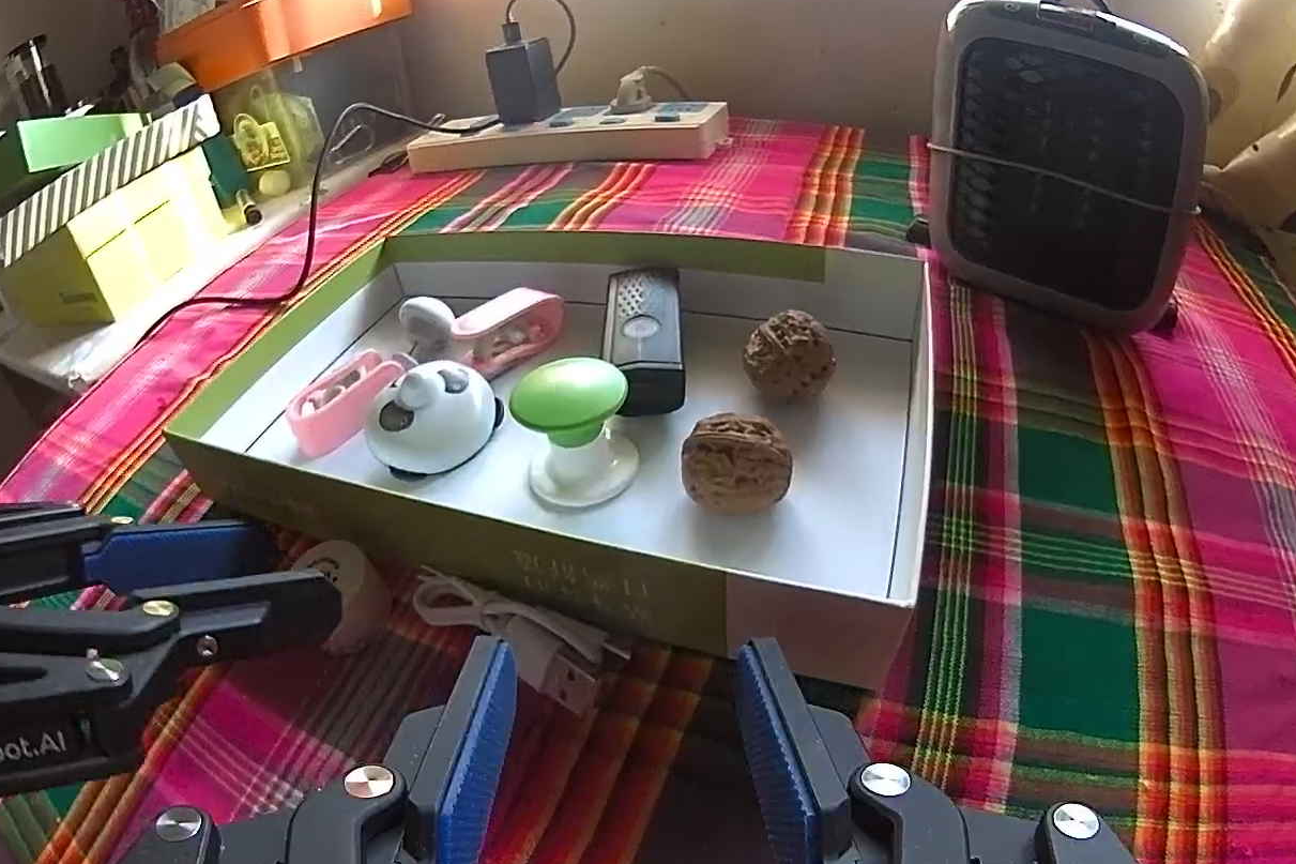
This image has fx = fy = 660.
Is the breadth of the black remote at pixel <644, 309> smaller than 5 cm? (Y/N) Y
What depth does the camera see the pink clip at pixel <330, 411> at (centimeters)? 22
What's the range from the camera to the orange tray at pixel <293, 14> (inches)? 16
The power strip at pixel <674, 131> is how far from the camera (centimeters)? 39
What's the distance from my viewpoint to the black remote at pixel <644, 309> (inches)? 9
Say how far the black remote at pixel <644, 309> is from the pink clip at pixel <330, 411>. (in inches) 5
